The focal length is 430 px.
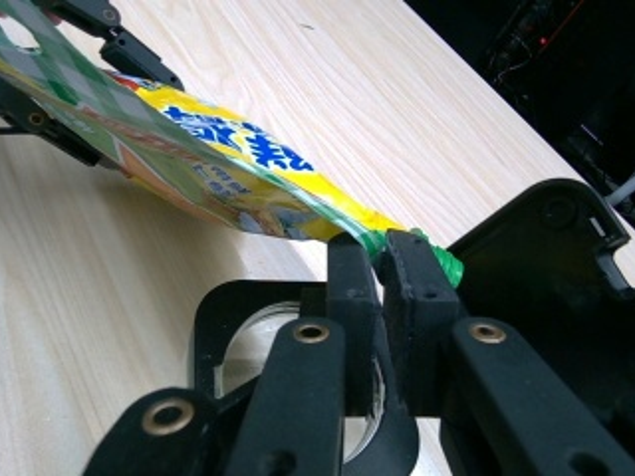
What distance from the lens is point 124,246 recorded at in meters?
0.240

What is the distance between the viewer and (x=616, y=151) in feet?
5.436

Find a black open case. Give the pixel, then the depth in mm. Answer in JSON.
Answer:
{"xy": [560, 288], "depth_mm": 123}

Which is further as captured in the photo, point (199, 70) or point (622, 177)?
point (622, 177)

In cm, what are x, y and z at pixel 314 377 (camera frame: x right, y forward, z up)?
(0.0, 6.1, -2.0)

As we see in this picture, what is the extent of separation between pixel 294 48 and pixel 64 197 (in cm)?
27.0

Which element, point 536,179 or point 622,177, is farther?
point 622,177

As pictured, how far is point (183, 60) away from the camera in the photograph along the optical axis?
35.3 cm

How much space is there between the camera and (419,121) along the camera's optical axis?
1.400ft

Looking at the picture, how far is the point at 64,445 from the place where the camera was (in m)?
0.180

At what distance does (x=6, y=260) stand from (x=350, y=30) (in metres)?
0.416

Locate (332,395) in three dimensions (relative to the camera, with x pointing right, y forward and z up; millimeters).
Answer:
(2, 57, -21)

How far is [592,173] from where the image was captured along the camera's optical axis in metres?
1.730

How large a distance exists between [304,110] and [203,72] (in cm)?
8.7

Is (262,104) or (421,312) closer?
(421,312)

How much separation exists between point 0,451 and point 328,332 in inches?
6.88

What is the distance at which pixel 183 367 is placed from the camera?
21.4cm

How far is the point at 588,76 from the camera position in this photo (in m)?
1.567
